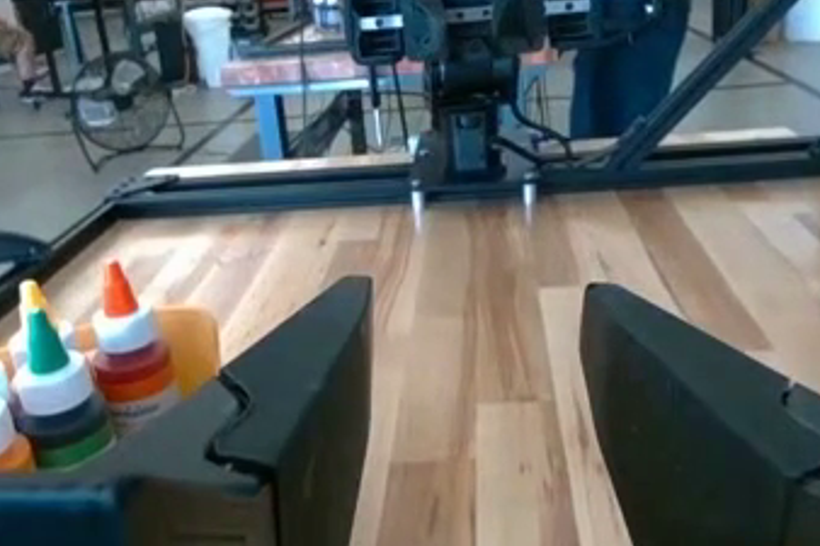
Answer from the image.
What is the remaining forward travel for the fingers to reach the white cap seen at <57, 391> (mm)? Roughly is fine. Leave out the unit. Answer: 170
To line the hand up with the white cap seen at <57, 391>, how far left or right, and how far up or down (mm)? Roughly is fine. Leave out the unit. Count right and down as positive. Answer: (-157, 131)
